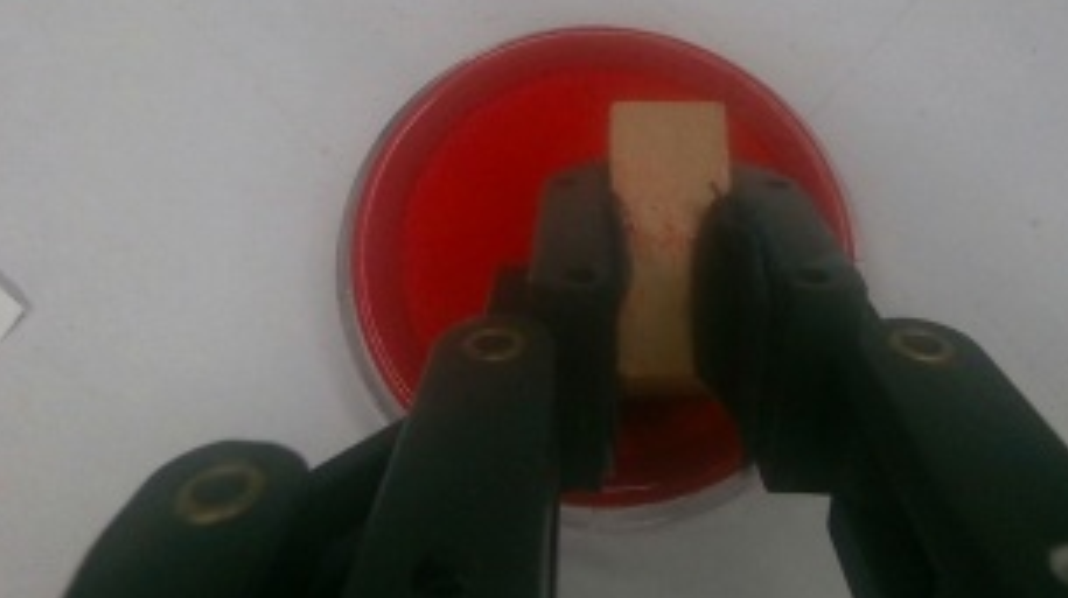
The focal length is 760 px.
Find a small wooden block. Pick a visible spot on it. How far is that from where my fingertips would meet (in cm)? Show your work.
Where the fingertips would meet: at (661, 250), depth ≈ 11.2 cm
Small wooden block: at (667, 134), depth ≈ 9.6 cm
Forward = object depth - fingertip depth = 9.6 - 11.2 = -1.6 cm
Right of the fingertips ≈ 0.0 cm
Down from the fingertips ≈ -1.6 cm
Total distance = √(forward² + right² + down²) = √((-1.6)² + 0.0² + (-1.6)²) = 2.3 cm
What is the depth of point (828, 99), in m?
0.14
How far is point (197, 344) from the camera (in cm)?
12.0
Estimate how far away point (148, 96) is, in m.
0.14
